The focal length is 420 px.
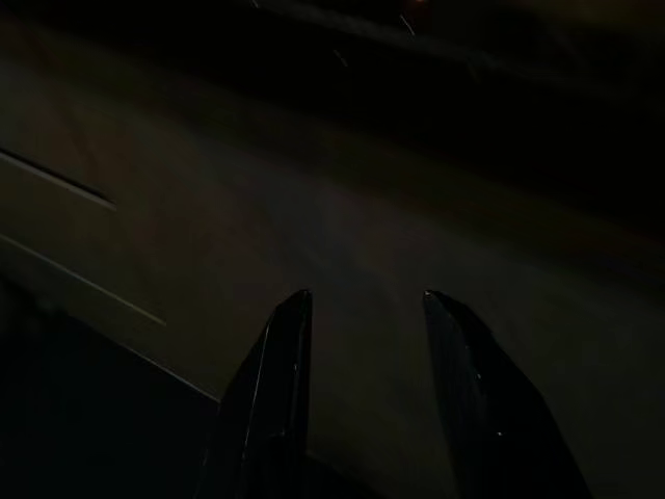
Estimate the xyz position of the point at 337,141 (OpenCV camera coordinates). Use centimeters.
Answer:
(0.2, -4.1, 18.1)

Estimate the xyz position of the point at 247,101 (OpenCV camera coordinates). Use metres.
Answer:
(-0.038, -0.062, 0.191)

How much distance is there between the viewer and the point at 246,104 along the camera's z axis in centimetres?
19.2

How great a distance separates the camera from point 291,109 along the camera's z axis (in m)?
0.18

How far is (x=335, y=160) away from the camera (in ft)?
0.62

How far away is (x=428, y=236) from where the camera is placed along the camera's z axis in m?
0.20

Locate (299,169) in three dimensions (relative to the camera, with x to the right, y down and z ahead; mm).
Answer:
(-16, -34, 208)

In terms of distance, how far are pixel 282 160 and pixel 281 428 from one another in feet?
0.52

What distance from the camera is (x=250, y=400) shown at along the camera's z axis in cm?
7.3

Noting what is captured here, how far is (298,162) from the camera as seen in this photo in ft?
0.67

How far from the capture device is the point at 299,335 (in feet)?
0.29

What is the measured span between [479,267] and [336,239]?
78mm

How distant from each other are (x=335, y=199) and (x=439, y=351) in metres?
0.12

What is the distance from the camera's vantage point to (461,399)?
0.08 metres

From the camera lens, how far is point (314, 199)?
0.715 ft

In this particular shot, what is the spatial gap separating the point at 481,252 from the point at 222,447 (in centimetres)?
14.6

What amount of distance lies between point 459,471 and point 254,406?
4.0cm
